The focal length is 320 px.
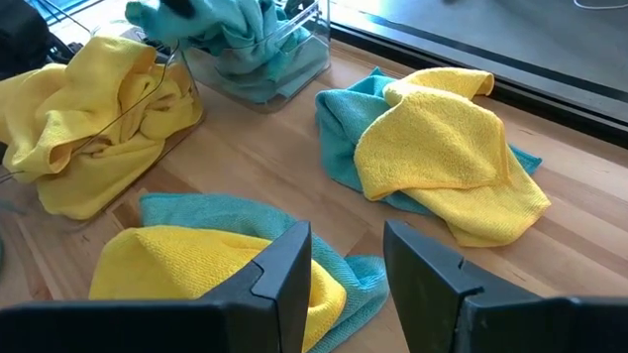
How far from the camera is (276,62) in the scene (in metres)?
0.423

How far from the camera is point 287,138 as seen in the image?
410 millimetres

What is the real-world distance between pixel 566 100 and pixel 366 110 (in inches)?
8.99

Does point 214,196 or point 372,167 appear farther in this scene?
point 214,196

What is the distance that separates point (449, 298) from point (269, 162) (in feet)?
1.116

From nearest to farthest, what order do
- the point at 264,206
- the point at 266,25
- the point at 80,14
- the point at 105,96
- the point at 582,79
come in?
the point at 264,206 < the point at 105,96 < the point at 266,25 < the point at 80,14 < the point at 582,79

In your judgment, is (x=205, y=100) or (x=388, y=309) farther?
(x=205, y=100)

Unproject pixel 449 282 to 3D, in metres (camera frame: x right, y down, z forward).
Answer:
(0.027, 0.021, 0.064)

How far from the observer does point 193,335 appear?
3.5 cm

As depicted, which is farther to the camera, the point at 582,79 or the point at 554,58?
the point at 554,58

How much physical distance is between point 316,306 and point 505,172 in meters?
0.219

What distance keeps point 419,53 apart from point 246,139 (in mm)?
266

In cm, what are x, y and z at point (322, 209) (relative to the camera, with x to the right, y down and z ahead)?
(0.9, 3.5, 33.9)

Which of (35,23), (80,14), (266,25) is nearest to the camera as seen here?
(266,25)

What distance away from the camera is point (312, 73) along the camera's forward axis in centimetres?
47.1

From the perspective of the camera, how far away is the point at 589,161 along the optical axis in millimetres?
320

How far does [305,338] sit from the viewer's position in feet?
0.723

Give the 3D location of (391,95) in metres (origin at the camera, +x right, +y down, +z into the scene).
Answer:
(0.077, -0.080, 0.318)

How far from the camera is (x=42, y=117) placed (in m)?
0.355

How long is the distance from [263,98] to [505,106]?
0.310 meters

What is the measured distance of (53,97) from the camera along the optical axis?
0.358m

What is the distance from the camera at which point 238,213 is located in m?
0.315

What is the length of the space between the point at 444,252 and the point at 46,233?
1.514 ft
